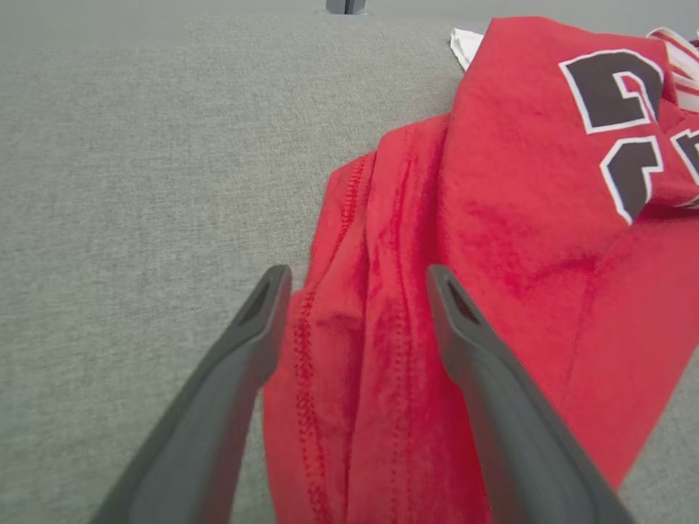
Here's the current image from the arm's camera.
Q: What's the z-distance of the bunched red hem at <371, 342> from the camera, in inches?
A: It's about 4.7in away.
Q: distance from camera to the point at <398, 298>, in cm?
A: I'd say 12.4cm.
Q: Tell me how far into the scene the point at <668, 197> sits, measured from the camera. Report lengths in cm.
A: It's about 15.1cm away.
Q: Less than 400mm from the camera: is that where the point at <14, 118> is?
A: yes
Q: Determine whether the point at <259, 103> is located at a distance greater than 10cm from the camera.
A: yes
